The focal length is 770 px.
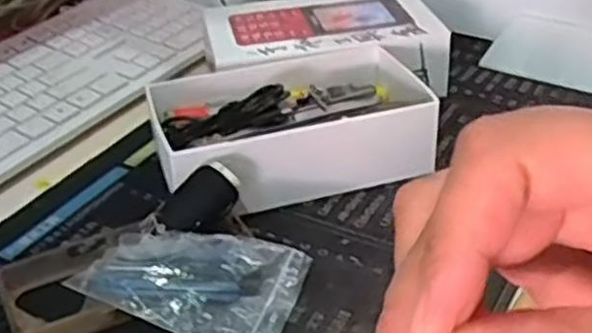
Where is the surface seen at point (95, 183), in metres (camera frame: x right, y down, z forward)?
(-0.131, 0.011, 0.507)

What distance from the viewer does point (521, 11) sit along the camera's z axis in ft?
2.023

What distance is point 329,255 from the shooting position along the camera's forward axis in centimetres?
43.3

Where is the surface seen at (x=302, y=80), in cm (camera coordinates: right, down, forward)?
(0.5, -6.0, 53.2)

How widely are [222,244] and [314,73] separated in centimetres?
17.8

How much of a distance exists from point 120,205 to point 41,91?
0.142m

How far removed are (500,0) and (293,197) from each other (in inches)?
10.79

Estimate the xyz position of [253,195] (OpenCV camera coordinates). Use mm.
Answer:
(-26, 18, 461)

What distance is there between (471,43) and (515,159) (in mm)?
524

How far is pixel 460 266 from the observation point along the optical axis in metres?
0.154

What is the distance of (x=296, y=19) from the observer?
58.6 cm

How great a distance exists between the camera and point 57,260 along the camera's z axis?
1.392 ft

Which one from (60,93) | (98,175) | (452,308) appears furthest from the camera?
(60,93)

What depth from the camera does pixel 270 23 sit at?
22.84 inches

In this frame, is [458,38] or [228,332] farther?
[458,38]

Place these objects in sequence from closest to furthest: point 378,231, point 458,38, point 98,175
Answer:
point 378,231 → point 98,175 → point 458,38

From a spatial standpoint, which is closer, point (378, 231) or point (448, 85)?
point (378, 231)

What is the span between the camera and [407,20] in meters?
0.580

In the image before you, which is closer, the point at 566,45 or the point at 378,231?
the point at 378,231

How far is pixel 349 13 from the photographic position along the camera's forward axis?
0.588 metres

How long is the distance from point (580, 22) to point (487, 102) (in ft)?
0.344

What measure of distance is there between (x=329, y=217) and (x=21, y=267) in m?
0.175

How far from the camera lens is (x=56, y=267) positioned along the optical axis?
422mm
